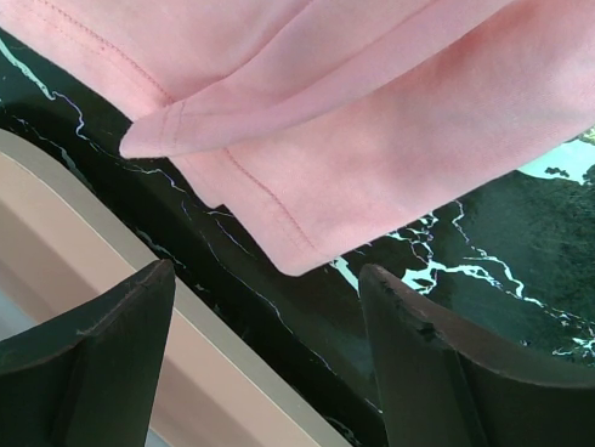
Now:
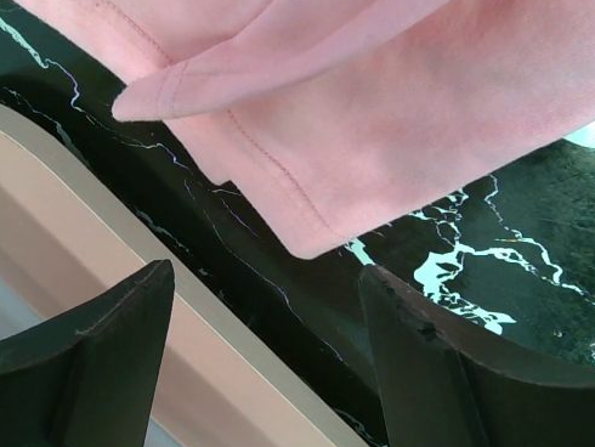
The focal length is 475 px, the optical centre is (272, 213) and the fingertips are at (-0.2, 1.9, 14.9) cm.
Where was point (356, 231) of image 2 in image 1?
[338, 250]
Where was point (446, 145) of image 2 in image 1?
[414, 175]
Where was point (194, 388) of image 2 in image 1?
[191, 397]
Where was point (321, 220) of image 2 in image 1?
[306, 240]
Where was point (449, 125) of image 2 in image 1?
[416, 158]
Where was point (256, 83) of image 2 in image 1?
[246, 123]
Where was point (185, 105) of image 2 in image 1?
[185, 144]
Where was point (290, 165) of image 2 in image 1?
[278, 191]
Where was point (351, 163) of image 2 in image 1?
[332, 190]
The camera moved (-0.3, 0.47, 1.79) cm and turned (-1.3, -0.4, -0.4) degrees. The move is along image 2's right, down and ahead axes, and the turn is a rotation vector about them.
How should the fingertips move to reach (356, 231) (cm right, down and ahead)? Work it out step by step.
Same point in image 1: (338, 250)
Lens distortion: small
Corrected for the turn = (338, 250) rotated by (1.3, 0.4, 0.4) degrees = (341, 240)
Parallax in x = 341 - 356 = -15 px
Pixels from centre = 341 - 272 = 69 px
Depth = (focal length * move right - pixels from centre * move ahead) / parallax = (475 * (-0.3) - 69 * 1.79) / (-15) = (-142.5 - 123.51) / (-15) = -266.01 / (-15) = 17.7 cm
Right of the camera = (x - centre x) * depth / focal length = (356 - 272) * 17.7 / 475 = 3.1 cm
Down from the camera = (y - centre y) * depth / focal length = (231 - 213) * 17.7 / 475 = 0.7 cm
From the fingertips = (right, down, depth) - fingertips = (3.1, 0.7, 17.7) - (-0.2, 1.9, 14.9) = (3.3, -1.2, 2.8) cm
Between the fingers? no
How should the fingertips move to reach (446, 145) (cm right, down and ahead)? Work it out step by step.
Same point in image 1: (414, 175)
Lens distortion: small
Corrected for the turn = (414, 175) rotated by (1.3, 0.4, 0.4) degrees = (418, 165)
Parallax in x = 418 - 446 = -28 px
Pixels from centre = 418 - 272 = 146 px
Depth = (focal length * move right - pixels from centre * move ahead) / parallax = (475 * (-0.3) - 146 * 1.79) / (-28) = (-142.5 - 261.34) / (-28) = -403.84 / (-28) = 14.4 cm
Right of the camera = (x - centre x) * depth / focal length = (446 - 272) * 14.4 / 475 = 5.3 cm
Down from the camera = (y - centre y) * depth / focal length = (145 - 213) * 14.4 / 475 = -2.1 cm
From the fingertips = (right, down, depth) - fingertips = (5.3, -2.1, 14.4) - (-0.2, 1.9, 14.9) = (5.5, -4.0, -0.5) cm
Between the fingers? no
